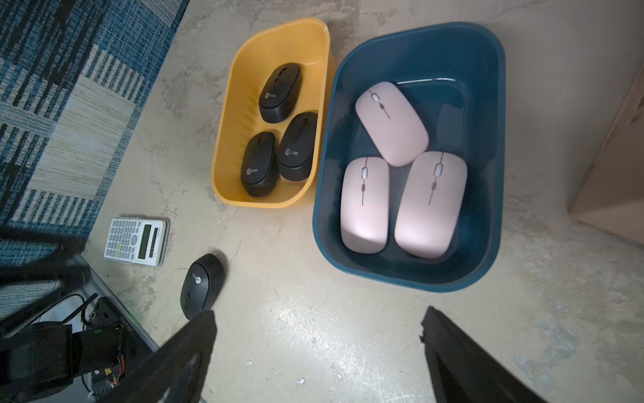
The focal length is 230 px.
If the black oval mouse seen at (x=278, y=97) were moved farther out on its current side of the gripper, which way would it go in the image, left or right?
left
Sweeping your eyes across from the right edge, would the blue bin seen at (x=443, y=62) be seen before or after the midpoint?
before
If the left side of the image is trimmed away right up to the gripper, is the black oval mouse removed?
yes
